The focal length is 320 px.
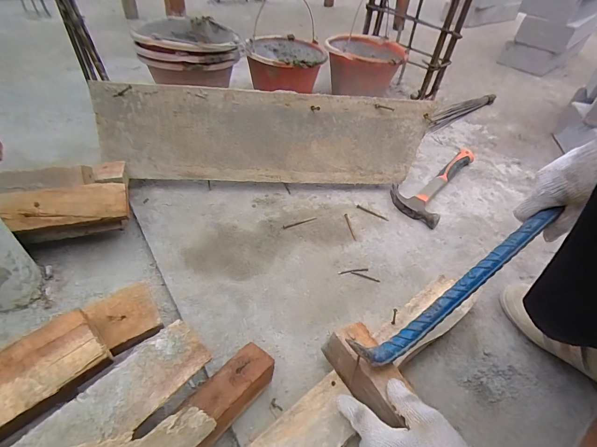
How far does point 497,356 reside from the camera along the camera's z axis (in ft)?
1.527

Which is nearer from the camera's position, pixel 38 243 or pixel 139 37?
pixel 38 243

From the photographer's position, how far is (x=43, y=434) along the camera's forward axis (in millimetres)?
265

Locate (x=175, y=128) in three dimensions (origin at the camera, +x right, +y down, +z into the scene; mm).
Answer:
(-237, -183, 623)

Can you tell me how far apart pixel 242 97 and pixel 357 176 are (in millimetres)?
283

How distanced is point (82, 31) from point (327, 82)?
2.447 feet

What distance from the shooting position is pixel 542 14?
118.3 cm

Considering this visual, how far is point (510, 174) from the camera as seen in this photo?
816mm

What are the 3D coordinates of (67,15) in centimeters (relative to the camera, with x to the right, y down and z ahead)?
(-38.1, -34.3, 53.3)

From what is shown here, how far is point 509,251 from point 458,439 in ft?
0.762

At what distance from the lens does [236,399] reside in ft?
1.091

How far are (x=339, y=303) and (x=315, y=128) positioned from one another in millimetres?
350

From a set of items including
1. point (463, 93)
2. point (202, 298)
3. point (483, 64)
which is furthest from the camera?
point (483, 64)

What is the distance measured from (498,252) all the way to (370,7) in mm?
962

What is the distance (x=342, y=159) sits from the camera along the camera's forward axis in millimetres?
681

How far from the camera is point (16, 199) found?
1.560ft

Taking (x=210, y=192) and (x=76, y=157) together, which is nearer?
(x=210, y=192)

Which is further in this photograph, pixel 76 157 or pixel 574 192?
pixel 76 157

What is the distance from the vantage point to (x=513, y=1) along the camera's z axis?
5.971 ft

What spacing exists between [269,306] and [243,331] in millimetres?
55

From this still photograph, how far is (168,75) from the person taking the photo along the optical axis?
0.795 meters

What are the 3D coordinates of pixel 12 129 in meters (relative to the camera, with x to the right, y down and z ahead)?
(-0.718, -0.237, 0.811)

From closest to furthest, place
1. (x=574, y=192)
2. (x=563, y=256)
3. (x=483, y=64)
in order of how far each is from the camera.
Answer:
1. (x=563, y=256)
2. (x=574, y=192)
3. (x=483, y=64)
